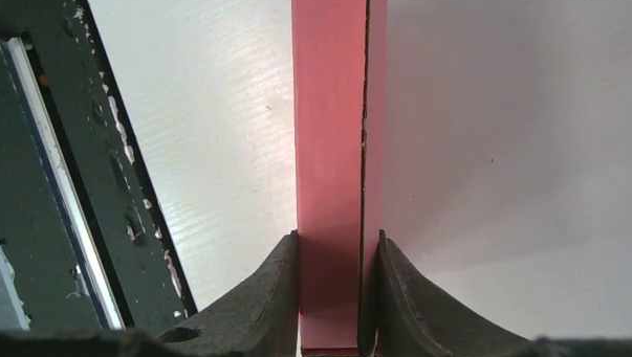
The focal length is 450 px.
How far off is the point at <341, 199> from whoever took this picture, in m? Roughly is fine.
Maybe 0.13 metres.

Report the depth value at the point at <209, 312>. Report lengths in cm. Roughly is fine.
Depth: 9 centimetres.

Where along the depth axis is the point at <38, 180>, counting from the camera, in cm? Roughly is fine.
Roughly 28 centimetres from the viewpoint.

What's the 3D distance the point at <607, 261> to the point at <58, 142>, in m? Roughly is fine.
It comes to 0.30 metres.

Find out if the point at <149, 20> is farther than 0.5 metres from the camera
Nope

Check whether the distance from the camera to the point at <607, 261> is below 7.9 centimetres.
Nope

